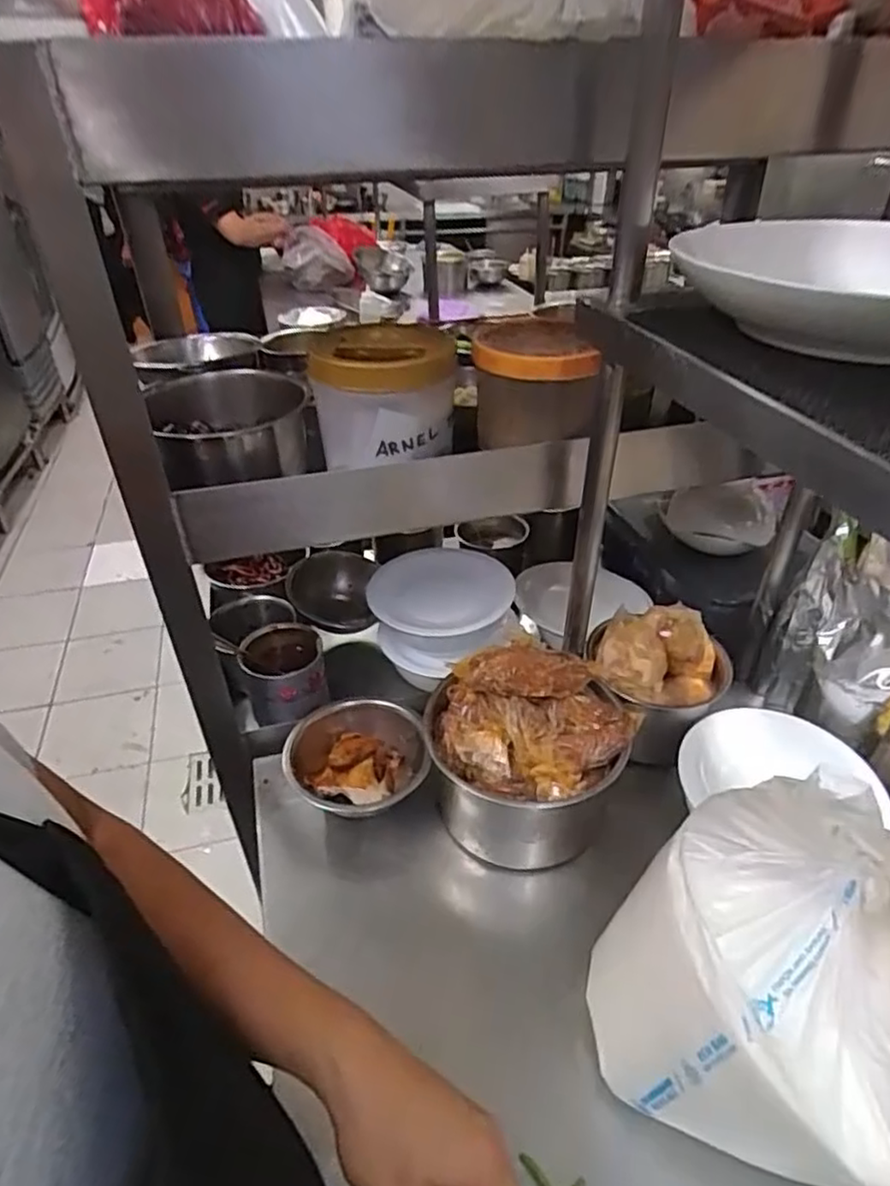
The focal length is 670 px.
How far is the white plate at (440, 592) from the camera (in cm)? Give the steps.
Endpoints: (365, 593), (515, 593)
True span ≈ 19.6 cm
Span in the image = 515 - 365 = 150 px
Distance = focal length × true span / span in the image = 670 × 19.6 / 150 = 87.5 cm
